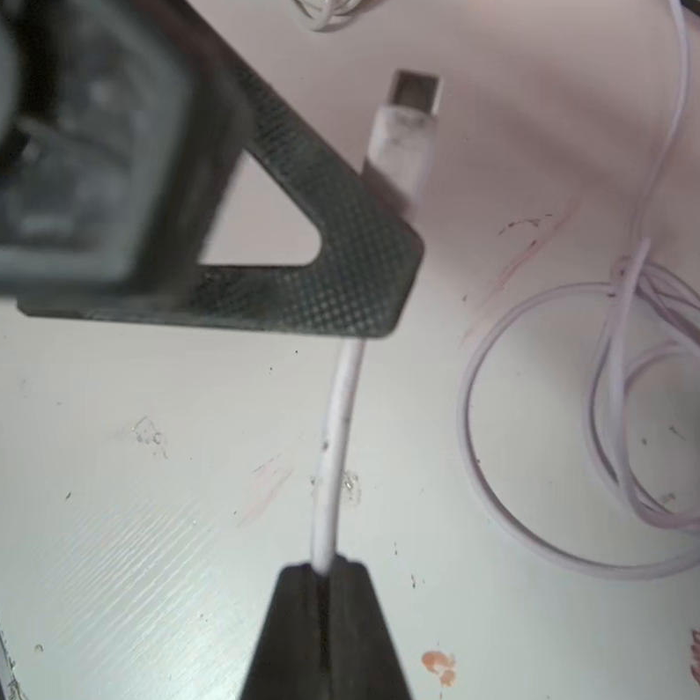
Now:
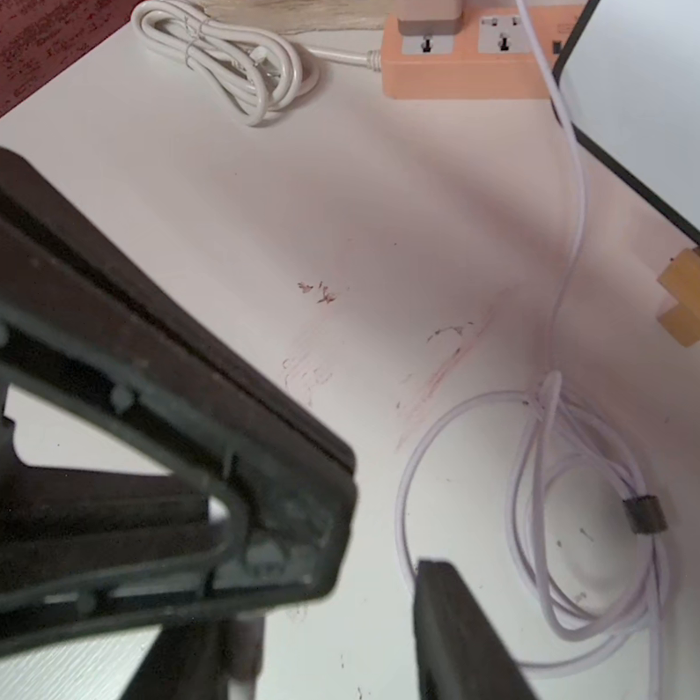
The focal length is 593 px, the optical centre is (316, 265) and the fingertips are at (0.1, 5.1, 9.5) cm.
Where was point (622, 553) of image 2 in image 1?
out of view
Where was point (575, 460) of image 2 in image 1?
[666, 349]
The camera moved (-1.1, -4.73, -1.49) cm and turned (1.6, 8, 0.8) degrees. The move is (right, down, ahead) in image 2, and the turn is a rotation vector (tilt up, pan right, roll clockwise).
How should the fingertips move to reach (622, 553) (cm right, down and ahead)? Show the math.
Match in image 1: out of view, so can't triangulate
Depth ≈ 26.8 cm
Right of the camera ≈ 13.9 cm
Down from the camera ≈ 12.2 cm
From the fingertips = (right, down, depth) - fingertips = (13.9, 12.2, 26.8) - (0.1, 5.1, 9.5) = (13.8, 7.1, 17.3) cm
Between the fingers? no
